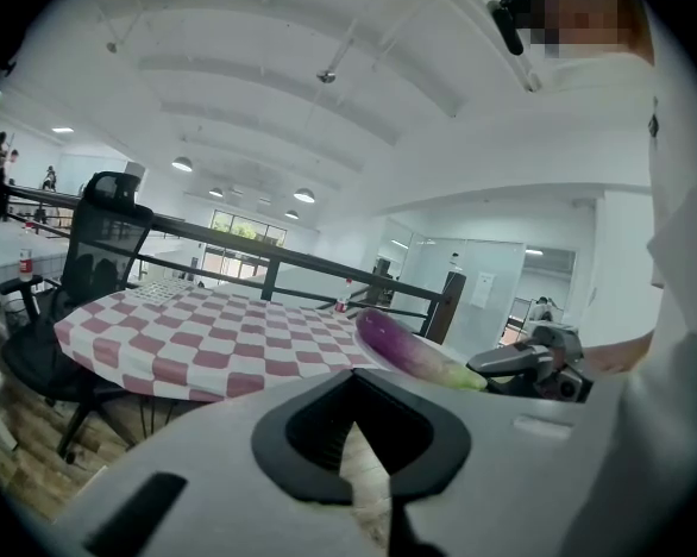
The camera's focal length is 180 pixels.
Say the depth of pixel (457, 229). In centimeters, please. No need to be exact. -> about 393 centimeters
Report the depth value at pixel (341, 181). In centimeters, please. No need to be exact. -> about 498 centimeters
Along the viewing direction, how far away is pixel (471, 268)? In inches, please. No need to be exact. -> about 139 inches
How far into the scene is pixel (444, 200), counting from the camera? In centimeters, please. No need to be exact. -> about 226 centimeters
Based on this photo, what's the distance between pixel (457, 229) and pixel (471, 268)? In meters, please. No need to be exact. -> about 1.06 meters
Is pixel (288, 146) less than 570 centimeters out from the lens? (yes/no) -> yes
